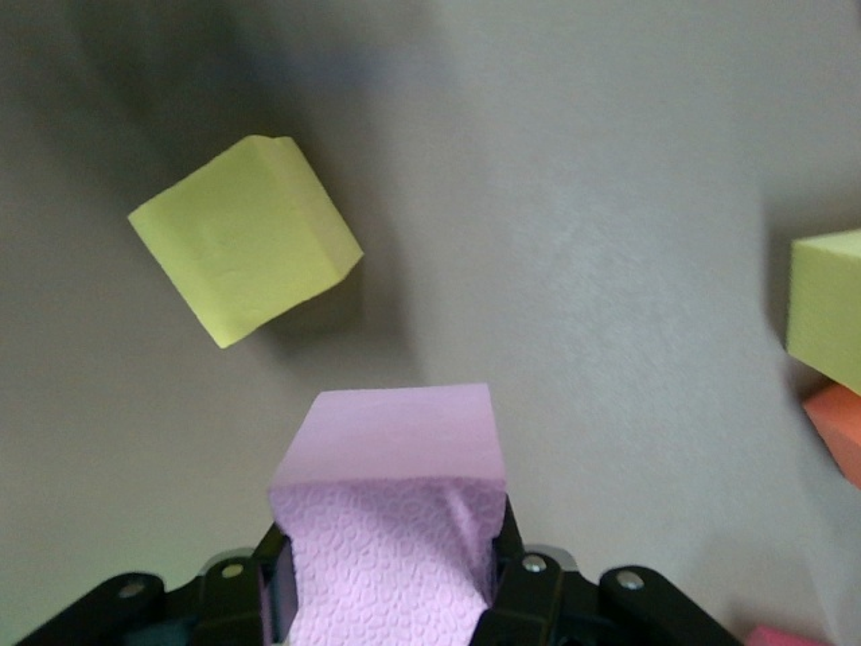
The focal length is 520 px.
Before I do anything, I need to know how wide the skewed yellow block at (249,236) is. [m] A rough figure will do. 0.08 m.
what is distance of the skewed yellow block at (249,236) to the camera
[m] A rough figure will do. 0.19 m.
